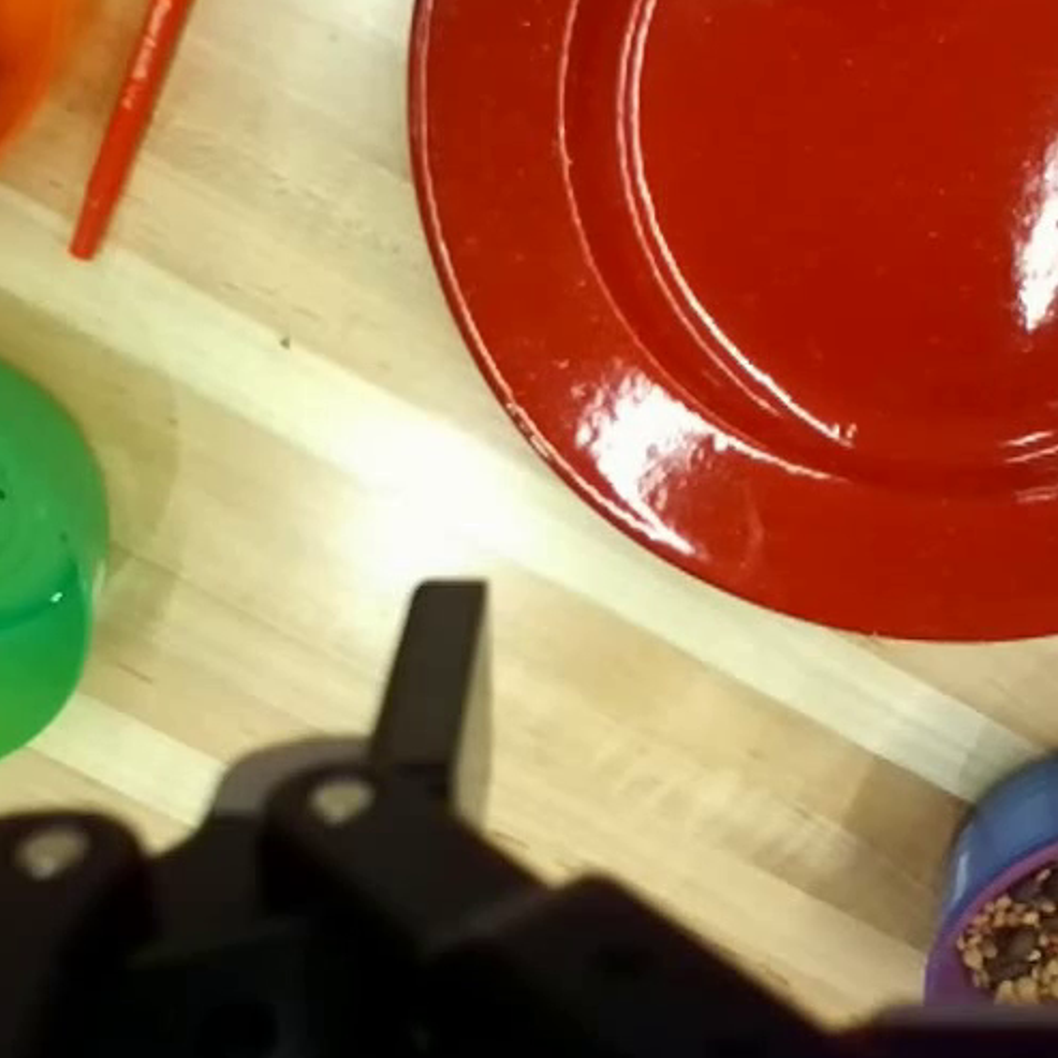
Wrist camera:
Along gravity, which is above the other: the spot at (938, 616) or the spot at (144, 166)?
the spot at (938, 616)
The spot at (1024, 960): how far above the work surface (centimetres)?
2.5 centimetres
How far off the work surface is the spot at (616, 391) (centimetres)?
2.0 centimetres
